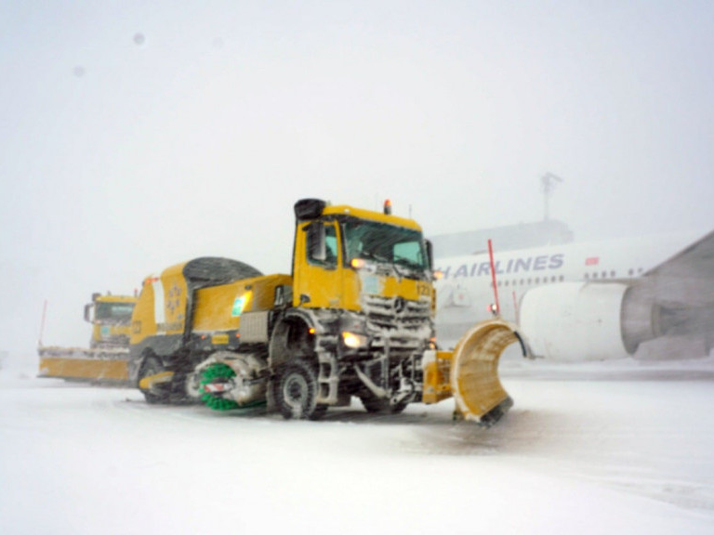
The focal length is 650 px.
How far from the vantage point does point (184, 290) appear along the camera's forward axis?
12.2 metres

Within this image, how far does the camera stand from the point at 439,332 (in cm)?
2114

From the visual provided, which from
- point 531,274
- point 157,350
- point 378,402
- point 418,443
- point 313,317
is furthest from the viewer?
point 531,274

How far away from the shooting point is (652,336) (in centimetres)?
1453

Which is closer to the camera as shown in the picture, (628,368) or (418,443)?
(418,443)

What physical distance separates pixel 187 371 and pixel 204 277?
1.87 m

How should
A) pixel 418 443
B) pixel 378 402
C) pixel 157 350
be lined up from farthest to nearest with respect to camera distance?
pixel 157 350
pixel 378 402
pixel 418 443

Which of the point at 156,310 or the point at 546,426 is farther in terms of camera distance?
the point at 156,310

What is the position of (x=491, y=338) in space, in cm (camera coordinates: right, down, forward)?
(178, 94, 864)

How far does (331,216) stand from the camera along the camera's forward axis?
9.21m

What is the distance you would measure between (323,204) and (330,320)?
5.48 feet

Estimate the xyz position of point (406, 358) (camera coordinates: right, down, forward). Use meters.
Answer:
(0.71, 1.30, 9.30)

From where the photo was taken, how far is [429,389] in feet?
27.6

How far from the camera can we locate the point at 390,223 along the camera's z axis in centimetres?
987

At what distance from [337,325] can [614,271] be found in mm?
10907

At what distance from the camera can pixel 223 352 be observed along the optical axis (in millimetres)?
11000

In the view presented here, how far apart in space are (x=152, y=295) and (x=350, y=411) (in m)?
4.83

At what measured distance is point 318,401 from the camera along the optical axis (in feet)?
30.0

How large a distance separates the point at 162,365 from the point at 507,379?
382 inches

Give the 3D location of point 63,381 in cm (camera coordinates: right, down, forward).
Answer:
(-1008, 391, 2193)

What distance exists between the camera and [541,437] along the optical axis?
7697mm

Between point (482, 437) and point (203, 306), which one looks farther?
point (203, 306)

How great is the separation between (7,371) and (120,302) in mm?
14738
